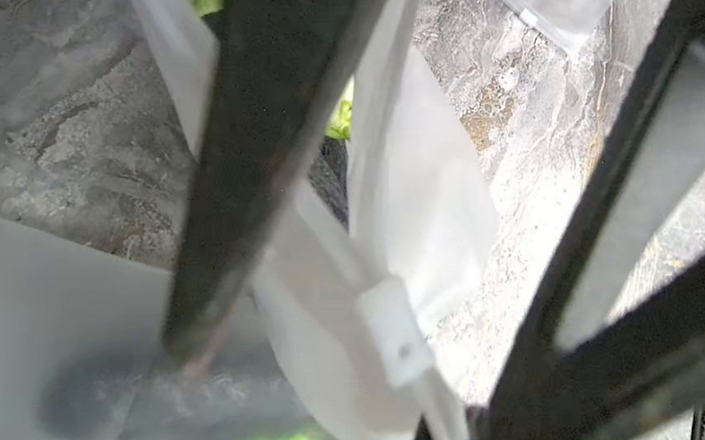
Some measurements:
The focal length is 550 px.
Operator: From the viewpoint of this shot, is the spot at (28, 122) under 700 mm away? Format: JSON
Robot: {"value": true}
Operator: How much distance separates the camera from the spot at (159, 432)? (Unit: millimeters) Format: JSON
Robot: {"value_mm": 317}
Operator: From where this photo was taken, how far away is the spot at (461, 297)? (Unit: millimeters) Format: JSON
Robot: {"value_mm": 334}
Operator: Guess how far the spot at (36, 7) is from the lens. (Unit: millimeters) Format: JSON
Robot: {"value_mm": 323}
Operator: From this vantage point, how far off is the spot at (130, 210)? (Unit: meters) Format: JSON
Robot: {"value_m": 0.321}
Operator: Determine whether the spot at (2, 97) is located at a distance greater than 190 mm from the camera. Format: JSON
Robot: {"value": true}
